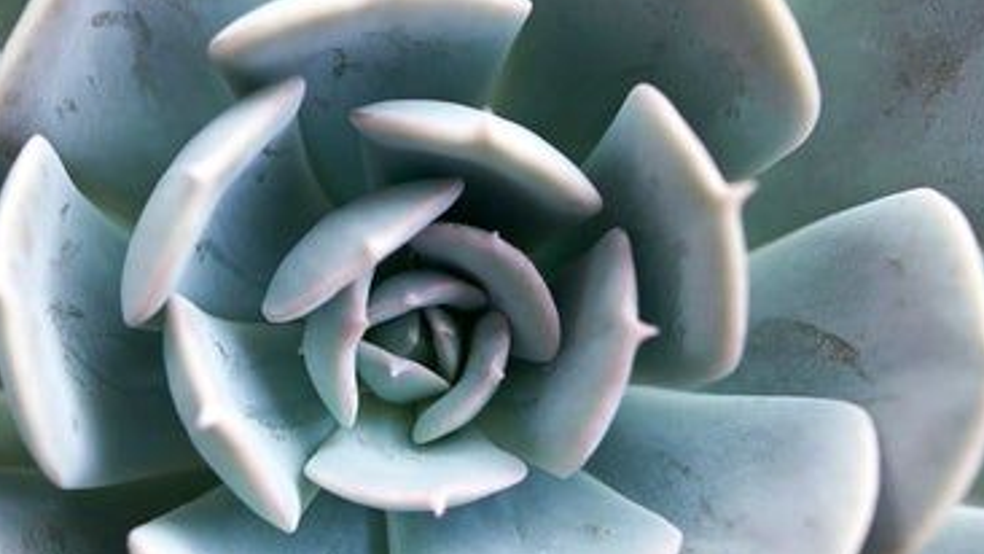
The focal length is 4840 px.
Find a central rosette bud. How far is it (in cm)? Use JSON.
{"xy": [377, 281], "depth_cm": 30.2}
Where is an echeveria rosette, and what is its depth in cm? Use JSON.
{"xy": [439, 393], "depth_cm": 30.4}
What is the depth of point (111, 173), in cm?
30.4
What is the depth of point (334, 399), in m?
0.299
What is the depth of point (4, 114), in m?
0.291
